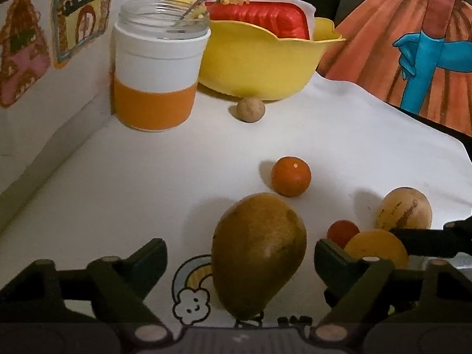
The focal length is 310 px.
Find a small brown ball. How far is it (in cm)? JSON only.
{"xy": [250, 108], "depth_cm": 30.9}
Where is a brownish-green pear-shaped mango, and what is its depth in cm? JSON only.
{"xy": [260, 238], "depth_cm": 14.7}
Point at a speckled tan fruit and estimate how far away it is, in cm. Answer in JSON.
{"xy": [405, 206], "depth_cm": 21.1}
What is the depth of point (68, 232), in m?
0.17
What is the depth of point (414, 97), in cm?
69.8
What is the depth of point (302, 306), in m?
0.17
